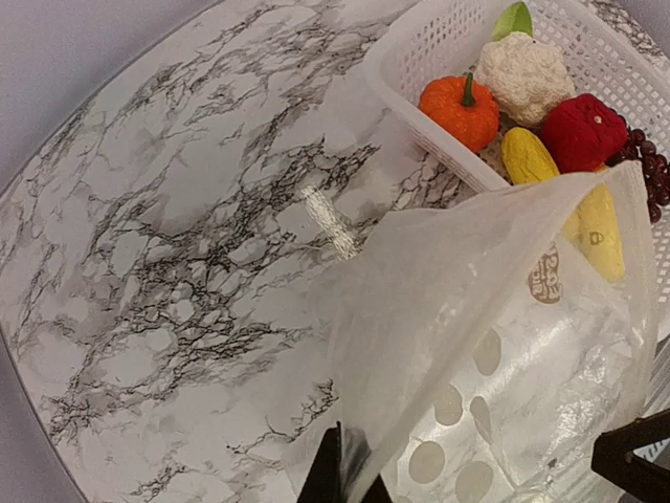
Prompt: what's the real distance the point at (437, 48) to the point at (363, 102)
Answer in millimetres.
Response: about 97 mm

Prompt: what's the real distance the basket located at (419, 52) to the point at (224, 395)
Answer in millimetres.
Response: about 373 mm

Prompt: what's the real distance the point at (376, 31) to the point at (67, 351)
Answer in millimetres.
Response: about 538 mm

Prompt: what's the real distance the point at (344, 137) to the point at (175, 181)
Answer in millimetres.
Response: about 188 mm

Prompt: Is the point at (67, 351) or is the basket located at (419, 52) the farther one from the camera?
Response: the point at (67, 351)

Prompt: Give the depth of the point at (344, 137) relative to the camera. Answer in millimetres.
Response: about 347 mm

